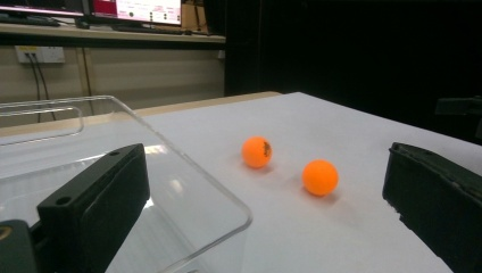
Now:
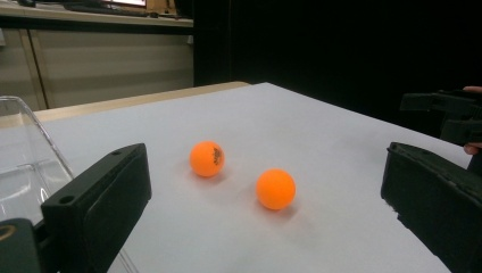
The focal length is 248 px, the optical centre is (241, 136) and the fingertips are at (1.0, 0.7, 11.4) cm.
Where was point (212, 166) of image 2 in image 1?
[262, 158]
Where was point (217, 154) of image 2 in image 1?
[267, 147]
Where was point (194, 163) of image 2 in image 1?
[246, 155]
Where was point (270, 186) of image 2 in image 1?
[316, 174]
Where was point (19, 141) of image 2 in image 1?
[102, 135]
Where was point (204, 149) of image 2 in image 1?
[255, 143]
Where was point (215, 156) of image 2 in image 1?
[265, 149]
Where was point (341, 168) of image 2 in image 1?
[377, 165]
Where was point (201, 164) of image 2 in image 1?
[253, 155]
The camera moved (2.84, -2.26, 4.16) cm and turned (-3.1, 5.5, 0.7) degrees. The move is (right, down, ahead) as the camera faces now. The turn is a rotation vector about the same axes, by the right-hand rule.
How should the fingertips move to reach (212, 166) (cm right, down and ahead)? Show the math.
In image 1: (262, 158)
Lens distortion: small
Without the rotation = (262, 158) rotated by (3.1, -5.5, -0.7) degrees = (238, 144)
Parallax in x = 238 - 212 = 26 px
Pixels from centre = 238 - 241 = -3 px
Depth = (focal length * move right - pixels from centre * move ahead) / parallax = (248 * 2.84 - (-3) * 4.16) / 26 = (704.32 - (-12.48)) / 26 = 716.8 / 26 = 27.6 cm
Right of the camera = (x - centre x) * depth / focal length = (212 - 241) * 27.6 / 248 = -3.2 cm
Down from the camera = (y - centre y) * depth / focal length = (166 - 136) * 27.6 / 248 = 3.3 cm
From the fingertips = (right, down, depth) - fingertips = (-3.2, 3.3, 27.6) - (1.0, 0.7, 11.4) = (-4.2, 2.6, 16.2) cm
Between the fingers? no
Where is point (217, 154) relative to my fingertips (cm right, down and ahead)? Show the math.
In image 1: (267, 147)
Lens distortion: small
Without the rotation = (267, 147) rotated by (3.1, -5.5, -0.7) degrees = (243, 133)
Parallax in x = 243 - 217 = 26 px
Pixels from centre = 243 - 241 = 2 px
Depth = (focal length * move right - pixels from centre * move ahead) / parallax = (248 * 2.84 - 2 * 4.16) / 26 = (704.32 - 8.32) / 26 = 696 / 26 = 26.8 cm
Right of the camera = (x - centre x) * depth / focal length = (217 - 241) * 26.8 / 248 = -2.6 cm
Down from the camera = (y - centre y) * depth / focal length = (154 - 136) * 26.8 / 248 = 1.9 cm
From the fingertips = (right, down, depth) - fingertips = (-2.6, 1.9, 26.8) - (1.0, 0.7, 11.4) = (-3.6, 1.2, 15.4) cm
Between the fingers? no
